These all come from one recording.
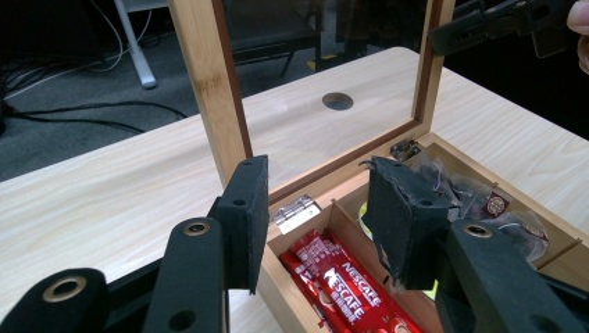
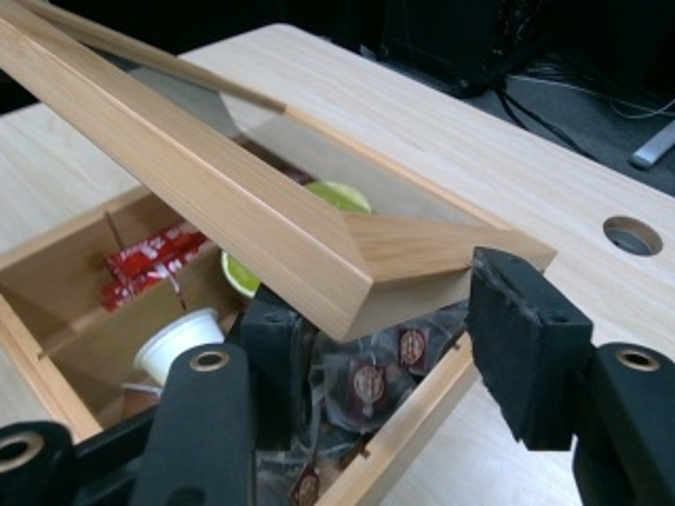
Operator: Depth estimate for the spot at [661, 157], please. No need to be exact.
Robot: ~1541 mm
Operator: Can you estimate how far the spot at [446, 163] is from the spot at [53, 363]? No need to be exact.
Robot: ~364 mm
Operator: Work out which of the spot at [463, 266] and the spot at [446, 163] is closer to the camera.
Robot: the spot at [463, 266]
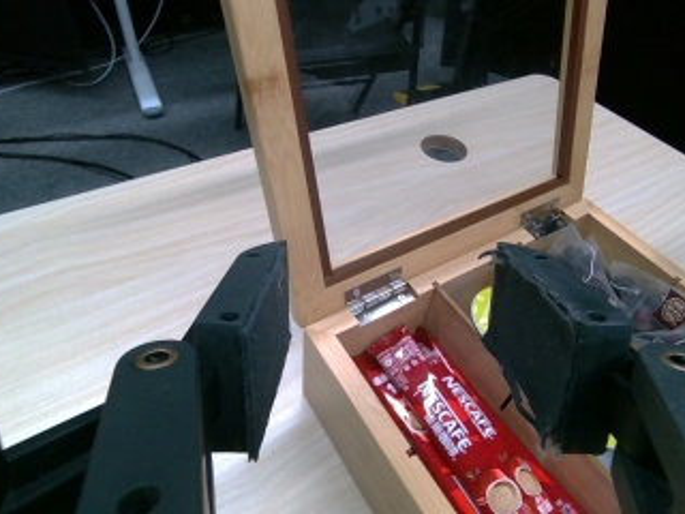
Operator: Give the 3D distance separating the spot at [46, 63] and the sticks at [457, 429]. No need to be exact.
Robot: ~1814 mm
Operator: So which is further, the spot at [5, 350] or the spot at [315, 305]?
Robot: the spot at [5, 350]
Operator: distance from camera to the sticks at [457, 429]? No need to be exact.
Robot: ~223 mm
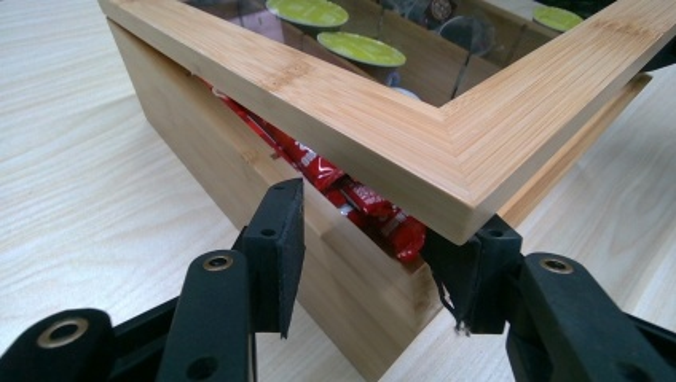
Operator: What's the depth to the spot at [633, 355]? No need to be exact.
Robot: ~48 mm
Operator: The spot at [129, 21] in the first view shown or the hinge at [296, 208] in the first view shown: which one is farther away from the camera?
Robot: the spot at [129, 21] in the first view shown
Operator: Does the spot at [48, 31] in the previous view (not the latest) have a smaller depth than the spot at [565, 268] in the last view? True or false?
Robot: false
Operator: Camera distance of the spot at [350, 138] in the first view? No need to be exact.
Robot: ~266 mm
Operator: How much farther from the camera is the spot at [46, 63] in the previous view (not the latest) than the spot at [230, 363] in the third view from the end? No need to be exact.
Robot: 1466 mm
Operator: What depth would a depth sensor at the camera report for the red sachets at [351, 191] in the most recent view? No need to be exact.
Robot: ~169 mm
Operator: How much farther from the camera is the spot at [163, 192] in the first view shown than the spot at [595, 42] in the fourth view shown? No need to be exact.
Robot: 212 mm
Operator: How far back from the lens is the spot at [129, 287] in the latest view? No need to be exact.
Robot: ~171 mm
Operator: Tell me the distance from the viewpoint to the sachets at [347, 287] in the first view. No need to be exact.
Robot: ~219 mm
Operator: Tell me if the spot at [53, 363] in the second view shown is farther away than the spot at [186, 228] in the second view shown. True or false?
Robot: false
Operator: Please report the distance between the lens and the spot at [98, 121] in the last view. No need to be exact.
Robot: ~245 mm
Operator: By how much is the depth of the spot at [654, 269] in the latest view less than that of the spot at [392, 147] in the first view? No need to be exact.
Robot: 89 mm
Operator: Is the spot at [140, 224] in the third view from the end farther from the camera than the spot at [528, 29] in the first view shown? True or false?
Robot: true
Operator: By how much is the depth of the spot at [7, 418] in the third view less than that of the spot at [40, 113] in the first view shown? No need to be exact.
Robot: 1116 mm
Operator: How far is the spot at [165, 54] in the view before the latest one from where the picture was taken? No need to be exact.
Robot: ~1927 mm
